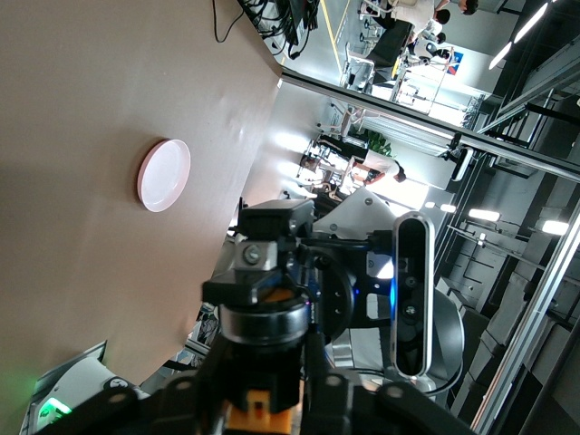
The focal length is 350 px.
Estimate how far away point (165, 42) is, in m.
0.699
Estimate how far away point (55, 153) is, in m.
0.560
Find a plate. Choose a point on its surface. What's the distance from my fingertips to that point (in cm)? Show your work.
Where the fingertips would meet: at (270, 354), depth ≈ 16.4 cm
Plate: at (164, 172), depth ≈ 85.4 cm
Forward = object depth − fingertip depth = 85.4 − 16.4 = 69.0 cm
Right of the fingertips ≈ -30.3 cm
Down from the fingertips ≈ -18.1 cm
Straight-line distance = √(forward² + right² + down²) = √(69.0² + (-30.3)² + (-18.1)²) = 77.5 cm
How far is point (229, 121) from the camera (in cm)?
110.3
